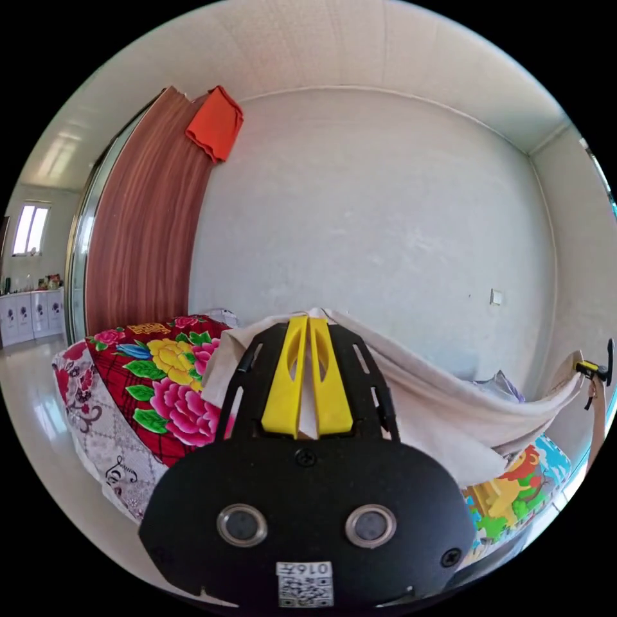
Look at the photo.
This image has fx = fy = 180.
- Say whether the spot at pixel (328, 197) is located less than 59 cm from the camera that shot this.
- No
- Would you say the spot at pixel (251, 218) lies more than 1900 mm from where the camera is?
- No
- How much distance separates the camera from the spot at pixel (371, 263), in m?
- The camera is 0.964 m from the spot at pixel (371, 263).
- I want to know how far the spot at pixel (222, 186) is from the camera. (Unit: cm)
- 101.5 cm or so.
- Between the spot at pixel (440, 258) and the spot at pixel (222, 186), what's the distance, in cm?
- roughly 152.3 cm
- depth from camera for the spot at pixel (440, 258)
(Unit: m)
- Maybe 0.889 m.
